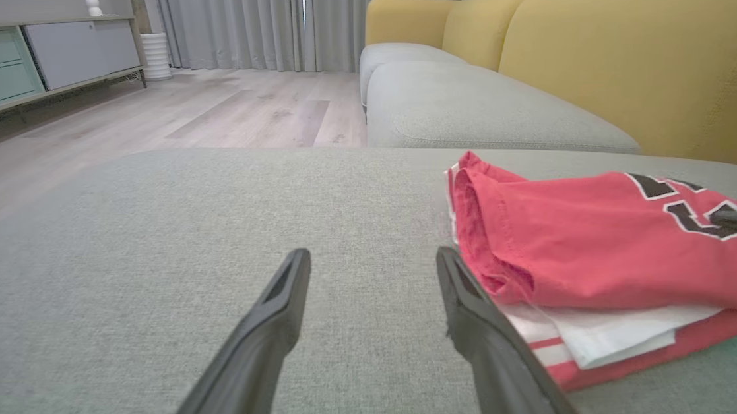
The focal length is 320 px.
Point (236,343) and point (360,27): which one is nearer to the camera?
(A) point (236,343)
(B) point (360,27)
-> (A)
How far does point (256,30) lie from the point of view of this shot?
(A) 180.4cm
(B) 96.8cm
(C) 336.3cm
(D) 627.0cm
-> (C)
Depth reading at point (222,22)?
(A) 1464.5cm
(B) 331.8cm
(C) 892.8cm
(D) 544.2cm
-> (B)
